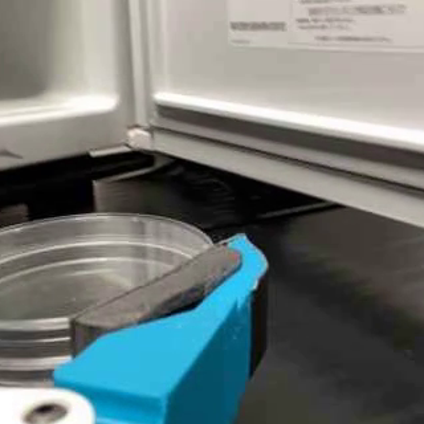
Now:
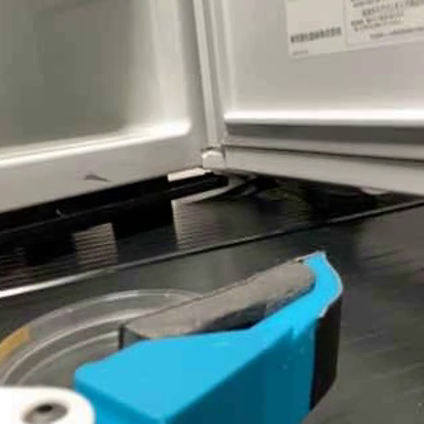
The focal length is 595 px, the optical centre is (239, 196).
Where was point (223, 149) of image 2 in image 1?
[151, 129]
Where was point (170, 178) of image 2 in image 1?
[92, 154]
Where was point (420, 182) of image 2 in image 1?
[353, 194]
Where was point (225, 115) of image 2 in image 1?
[156, 96]
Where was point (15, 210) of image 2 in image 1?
out of view
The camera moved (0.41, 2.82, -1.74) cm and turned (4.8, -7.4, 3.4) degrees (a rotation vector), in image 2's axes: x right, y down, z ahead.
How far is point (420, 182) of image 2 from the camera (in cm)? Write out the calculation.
Match in image 1: (353, 194)
Lens distortion: small
Corrected for the turn = (353, 194) rotated by (-4.8, 7.4, -3.4) degrees = (437, 235)
Shift in y = 235 - 182 = 53 px
Pixels from centre = 235 - 196 = 39 px
Depth = (focal length × move down - pixels from centre × move ahead) / shift = (595 × 2.82 - 39 × (-1.74)) / 53 = (1677.9 - (-67.86)) / 53 = 1745.76 / 53 = 32.9 cm
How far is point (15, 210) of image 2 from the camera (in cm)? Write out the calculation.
Match in image 1: out of view, so can't triangulate
Estimated depth ≈ 41.9 cm
